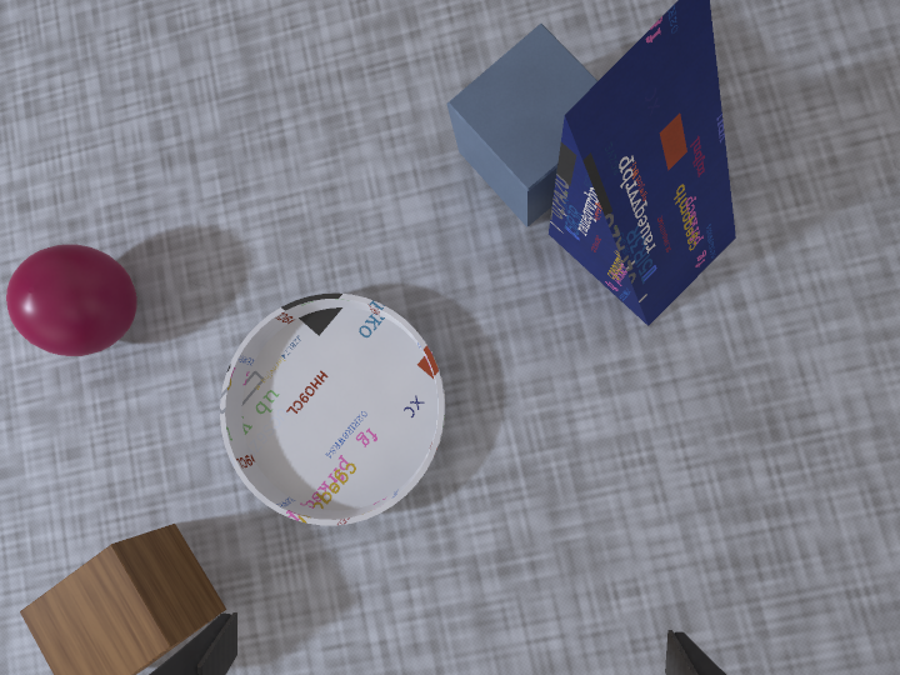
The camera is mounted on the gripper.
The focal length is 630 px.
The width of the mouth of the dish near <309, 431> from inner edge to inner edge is 8.1 cm.
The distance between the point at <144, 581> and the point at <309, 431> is 7.4 cm.
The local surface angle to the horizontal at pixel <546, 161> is 1 degree.
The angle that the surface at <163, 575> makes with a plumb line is 0 degrees.
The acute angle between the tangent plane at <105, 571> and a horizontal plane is 0 degrees.
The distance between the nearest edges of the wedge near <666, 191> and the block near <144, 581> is 18.6 cm.
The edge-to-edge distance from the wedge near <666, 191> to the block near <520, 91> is 0.4 cm.
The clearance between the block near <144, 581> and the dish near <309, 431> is 3.8 cm.
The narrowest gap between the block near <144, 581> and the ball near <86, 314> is 7.1 cm.
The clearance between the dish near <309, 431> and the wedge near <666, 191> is 6.3 cm.
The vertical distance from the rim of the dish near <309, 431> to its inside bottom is 1.1 cm.
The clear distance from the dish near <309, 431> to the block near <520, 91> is 5.8 cm.
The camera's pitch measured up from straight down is 9 degrees.
